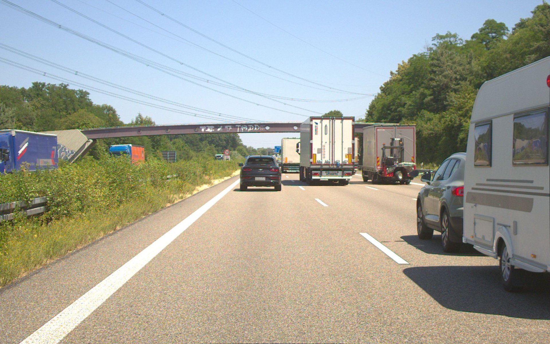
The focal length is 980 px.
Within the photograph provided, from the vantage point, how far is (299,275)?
503 inches

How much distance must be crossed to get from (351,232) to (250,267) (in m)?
6.80

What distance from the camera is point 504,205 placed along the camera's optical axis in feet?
37.6

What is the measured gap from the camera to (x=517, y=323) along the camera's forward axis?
9.21 m

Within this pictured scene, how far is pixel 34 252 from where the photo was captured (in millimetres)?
13837

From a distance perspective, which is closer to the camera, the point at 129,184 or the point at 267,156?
the point at 129,184

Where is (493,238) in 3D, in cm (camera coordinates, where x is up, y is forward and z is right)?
(-86, 1222, 275)

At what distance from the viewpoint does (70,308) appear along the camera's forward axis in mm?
9989

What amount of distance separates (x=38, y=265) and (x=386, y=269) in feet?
15.7

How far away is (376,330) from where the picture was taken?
874 centimetres

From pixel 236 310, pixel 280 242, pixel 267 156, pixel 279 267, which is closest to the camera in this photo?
pixel 236 310

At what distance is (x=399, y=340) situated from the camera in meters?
8.19

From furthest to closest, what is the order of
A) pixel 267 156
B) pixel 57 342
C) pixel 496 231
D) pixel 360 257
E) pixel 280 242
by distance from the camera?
pixel 267 156 > pixel 280 242 > pixel 360 257 > pixel 496 231 > pixel 57 342

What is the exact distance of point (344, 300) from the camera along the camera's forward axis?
10601 millimetres

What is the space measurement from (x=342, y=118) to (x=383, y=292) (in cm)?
4480

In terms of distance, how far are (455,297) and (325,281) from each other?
1973 millimetres

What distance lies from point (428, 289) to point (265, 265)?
3.08m

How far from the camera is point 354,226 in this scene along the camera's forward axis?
22.1 metres

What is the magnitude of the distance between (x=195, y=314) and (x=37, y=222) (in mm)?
9253

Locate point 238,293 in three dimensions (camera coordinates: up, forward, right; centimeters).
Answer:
(-140, 1112, -39)

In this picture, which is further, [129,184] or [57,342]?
[129,184]

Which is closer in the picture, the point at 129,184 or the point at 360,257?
the point at 360,257

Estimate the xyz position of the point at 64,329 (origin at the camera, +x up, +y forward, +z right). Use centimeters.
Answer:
(-142, 870, -185)
